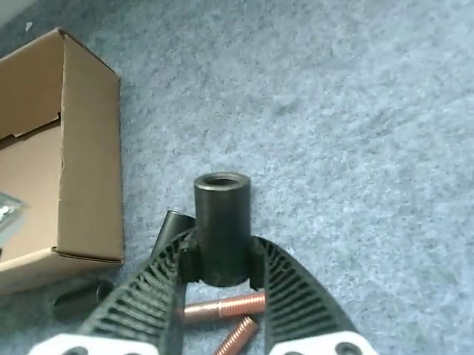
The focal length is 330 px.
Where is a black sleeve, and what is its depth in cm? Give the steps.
Location: (221, 215)
Edges: (222, 172), (222, 286)
Apparent size = 286 - 172 = 114 px
Actual size ≈ 3.9 cm
Distance from the camera = focal length × actual size / apparent size = 330 × 3.9 / 114 = 11.3 cm
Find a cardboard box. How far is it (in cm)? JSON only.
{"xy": [88, 163], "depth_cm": 20.7}
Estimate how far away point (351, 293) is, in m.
0.157
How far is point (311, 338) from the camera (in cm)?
7.6
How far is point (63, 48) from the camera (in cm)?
23.0
